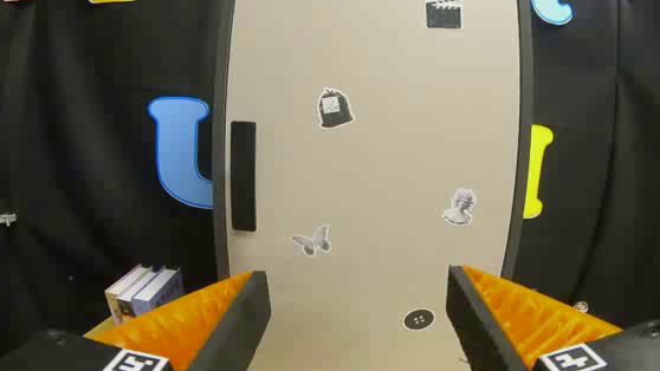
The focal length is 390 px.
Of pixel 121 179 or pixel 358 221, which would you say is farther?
pixel 121 179

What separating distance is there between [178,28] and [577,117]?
3.824ft

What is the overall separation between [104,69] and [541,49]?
3.985 ft

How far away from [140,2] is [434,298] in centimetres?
98.5

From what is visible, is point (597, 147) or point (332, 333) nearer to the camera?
point (332, 333)

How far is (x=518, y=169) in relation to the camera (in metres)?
0.448

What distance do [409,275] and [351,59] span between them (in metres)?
0.326

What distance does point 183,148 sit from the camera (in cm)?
88.0

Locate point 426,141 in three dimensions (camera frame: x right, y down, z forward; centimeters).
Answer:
(11.5, -5.9, 45.2)

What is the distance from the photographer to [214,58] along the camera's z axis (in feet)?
2.790

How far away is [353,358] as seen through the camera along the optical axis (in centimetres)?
54.9

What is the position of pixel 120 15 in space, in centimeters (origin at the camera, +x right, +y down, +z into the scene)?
(-55.9, -46.5, 80.6)

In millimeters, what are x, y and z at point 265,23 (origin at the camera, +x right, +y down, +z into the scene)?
(-83, -223, 430)

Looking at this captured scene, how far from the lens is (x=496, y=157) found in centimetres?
45.1

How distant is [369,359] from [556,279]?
3.004 feet

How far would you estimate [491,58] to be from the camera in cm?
42.0

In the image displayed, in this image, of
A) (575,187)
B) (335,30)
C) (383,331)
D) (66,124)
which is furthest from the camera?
(575,187)

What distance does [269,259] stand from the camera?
500 mm

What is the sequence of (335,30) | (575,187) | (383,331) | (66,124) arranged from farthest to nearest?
(575,187)
(66,124)
(383,331)
(335,30)

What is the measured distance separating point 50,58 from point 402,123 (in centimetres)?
95.5

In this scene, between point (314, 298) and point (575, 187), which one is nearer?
point (314, 298)

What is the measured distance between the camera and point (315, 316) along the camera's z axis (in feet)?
1.714

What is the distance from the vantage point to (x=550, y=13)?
2.916ft
